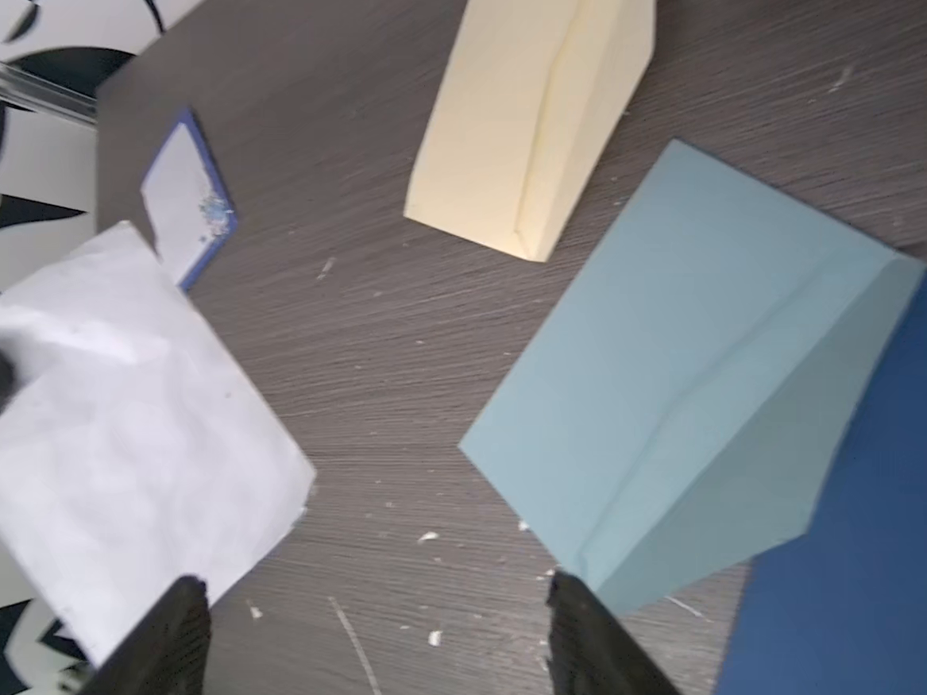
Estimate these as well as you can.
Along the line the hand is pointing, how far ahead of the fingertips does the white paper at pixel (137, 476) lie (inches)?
About 2.9 inches, forward only.
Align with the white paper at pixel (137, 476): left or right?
Confirmed: left.
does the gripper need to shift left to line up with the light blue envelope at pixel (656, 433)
no
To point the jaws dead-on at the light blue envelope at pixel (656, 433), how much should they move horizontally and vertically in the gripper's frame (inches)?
You'd move 5.6 inches right and 4.0 inches down.
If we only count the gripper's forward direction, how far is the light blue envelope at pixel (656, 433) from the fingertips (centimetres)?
Around 16.5 centimetres forward.
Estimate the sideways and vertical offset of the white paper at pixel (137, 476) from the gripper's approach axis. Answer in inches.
Move the gripper 3.4 inches left and 1.7 inches down.
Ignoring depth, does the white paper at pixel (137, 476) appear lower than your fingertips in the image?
No.
